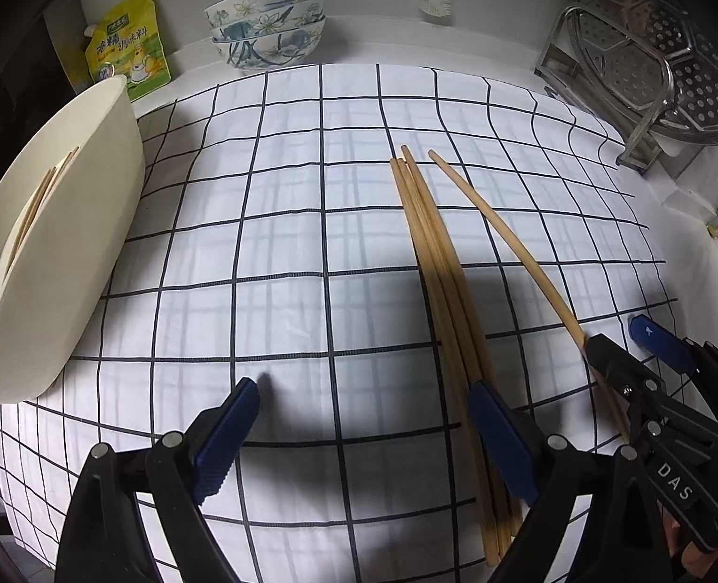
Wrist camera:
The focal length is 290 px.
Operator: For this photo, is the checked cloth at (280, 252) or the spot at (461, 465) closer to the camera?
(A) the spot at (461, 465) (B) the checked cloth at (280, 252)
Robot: A
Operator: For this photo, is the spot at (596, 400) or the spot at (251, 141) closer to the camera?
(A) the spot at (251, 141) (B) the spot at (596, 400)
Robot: B
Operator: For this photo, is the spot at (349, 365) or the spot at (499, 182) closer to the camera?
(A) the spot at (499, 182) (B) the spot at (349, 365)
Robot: B
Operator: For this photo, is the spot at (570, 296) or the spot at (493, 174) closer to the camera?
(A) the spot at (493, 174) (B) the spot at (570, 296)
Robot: B
